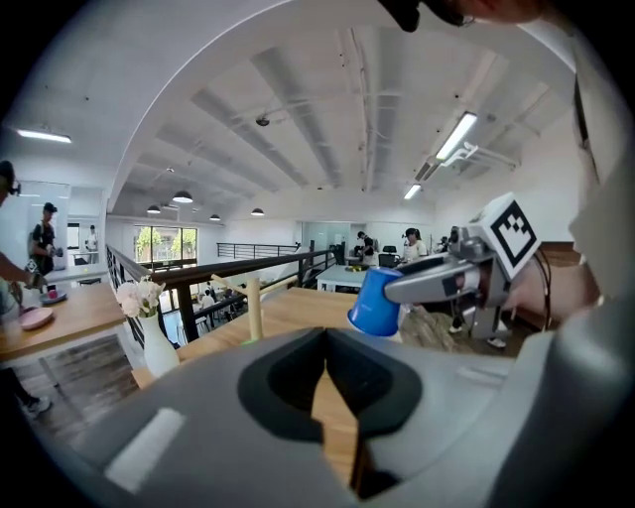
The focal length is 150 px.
What is the Euclidean distance between the surface at (443, 151) and the surface at (273, 160)?
[A] 4.3 m
[B] 2.8 m
[A] 4.3 m

From the surface at (354, 191), how far is the surface at (251, 301)?
[A] 1.6 m
[B] 3.2 m
[C] 0.8 m
[D] 6.4 m
[D] 6.4 m

Range to the surface at (273, 160)?
[A] 4.0 m
[B] 2.8 m
[A] 4.0 m

Is it the surface at (381, 209) or the surface at (447, 233) that's closer to the camera?
[A] the surface at (447, 233)
[B] the surface at (381, 209)
[A] the surface at (447, 233)

Checking: how far is the surface at (443, 151) from my camera right now?
[A] 0.9 m
[B] 1.9 m
[C] 0.4 m
[B] 1.9 m

Compute the depth difference, the surface at (354, 191) minus the surface at (251, 301).
[A] 5.6 m
[B] 8.6 m
[A] 5.6 m

Camera distance of the surface at (237, 319)?
[A] 3.3 m
[B] 0.3 m
[C] 1.5 m
[D] 0.7 m
[D] 0.7 m

The surface at (237, 319) to the surface at (447, 233), how far?
[A] 5.9 m
[B] 9.7 m
[C] 3.6 m
[A] 5.9 m

